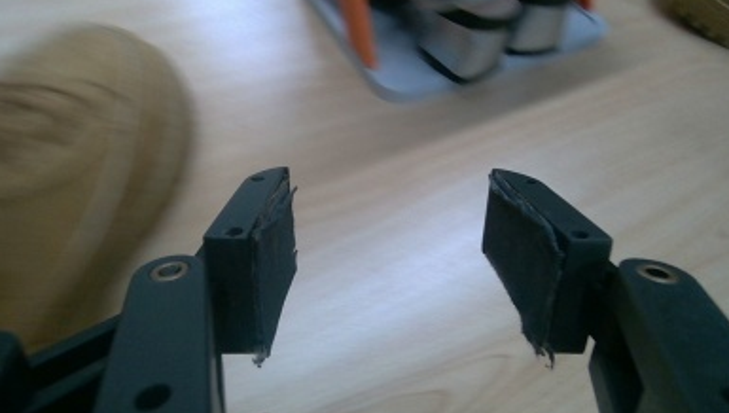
- Camera distance of the spot at pixel 31,254?
- 20.5 centimetres
- I'd like the distance from the camera to the spot at pixel 392,175.
- 27.3 centimetres
- At what distance from the camera does the spot at pixel 654,281 appear?
- 6.9 centimetres
- Roughly how far is the spot at pixel 298,232 from the spot at pixel 99,273 in the actual scene?
- 10.8 centimetres
- the spot at pixel 99,273 further than 50 centimetres from cam
(yes/no)
- no
